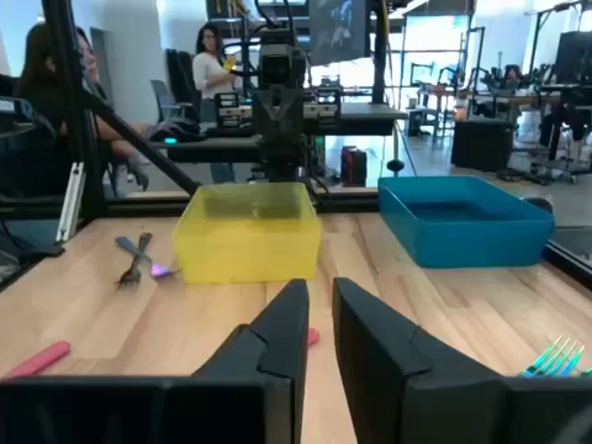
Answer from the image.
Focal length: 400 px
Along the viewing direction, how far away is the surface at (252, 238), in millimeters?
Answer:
Approximately 480 millimeters.
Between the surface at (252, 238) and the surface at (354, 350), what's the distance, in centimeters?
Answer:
About 40.1 centimeters.
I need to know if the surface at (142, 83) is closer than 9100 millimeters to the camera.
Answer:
Yes
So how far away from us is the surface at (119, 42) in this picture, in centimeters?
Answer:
Roughly 470.2 centimeters from the viewpoint.
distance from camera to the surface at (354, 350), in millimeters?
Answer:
Close to 84 millimeters.
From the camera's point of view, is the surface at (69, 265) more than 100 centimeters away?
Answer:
No
